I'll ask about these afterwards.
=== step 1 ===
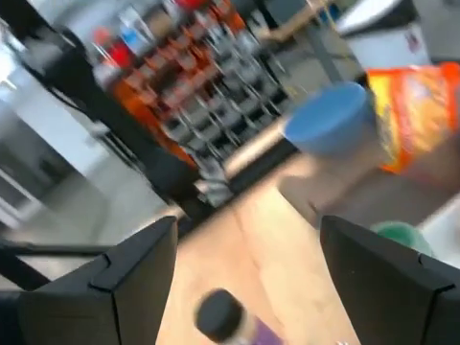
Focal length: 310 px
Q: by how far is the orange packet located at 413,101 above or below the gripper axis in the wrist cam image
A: up 0.013 metres
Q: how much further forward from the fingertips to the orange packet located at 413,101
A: roughly 0.246 metres
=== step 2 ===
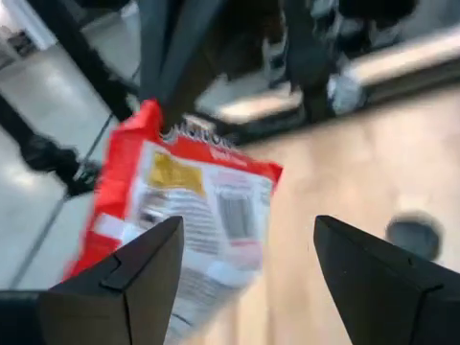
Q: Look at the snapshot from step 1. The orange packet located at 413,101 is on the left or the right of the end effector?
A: right
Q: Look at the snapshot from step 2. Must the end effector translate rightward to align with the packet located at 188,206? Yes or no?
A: no
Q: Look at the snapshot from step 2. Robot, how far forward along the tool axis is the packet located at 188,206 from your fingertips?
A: roughly 0.018 metres
